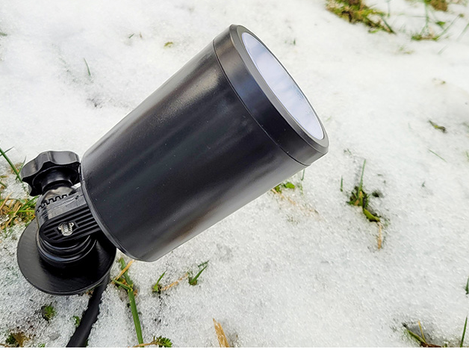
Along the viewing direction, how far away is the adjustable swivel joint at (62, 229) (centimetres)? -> About 28.2 centimetres
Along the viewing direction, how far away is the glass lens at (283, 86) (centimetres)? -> About 25.6 centimetres
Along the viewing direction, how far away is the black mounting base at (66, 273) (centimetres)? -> About 30.2 centimetres
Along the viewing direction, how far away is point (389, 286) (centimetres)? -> About 34.9 centimetres
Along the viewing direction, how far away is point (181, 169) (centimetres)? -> About 24.1 centimetres
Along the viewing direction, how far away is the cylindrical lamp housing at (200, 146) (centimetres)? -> About 23.5 centimetres
